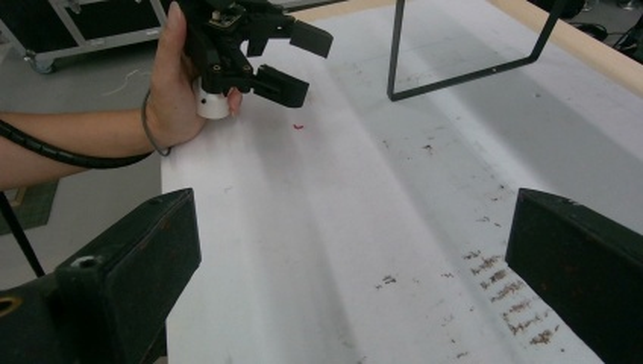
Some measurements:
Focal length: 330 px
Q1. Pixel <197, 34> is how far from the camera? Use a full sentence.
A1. Measured from the camera, pixel <197, 34> is 0.260 metres away.

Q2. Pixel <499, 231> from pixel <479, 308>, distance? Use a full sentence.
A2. Pixel <499, 231> and pixel <479, 308> are 0.069 metres apart.

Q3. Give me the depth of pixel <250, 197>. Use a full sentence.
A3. The depth of pixel <250, 197> is 0.305 metres.

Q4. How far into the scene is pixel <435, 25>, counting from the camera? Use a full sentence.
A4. The estimated depth of pixel <435, 25> from the camera is 0.482 metres.

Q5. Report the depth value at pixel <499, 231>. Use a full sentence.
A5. The photo places pixel <499, 231> at a depth of 0.267 metres.

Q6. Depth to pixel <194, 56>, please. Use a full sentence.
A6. Pixel <194, 56> appears at a camera distance of 0.274 metres.

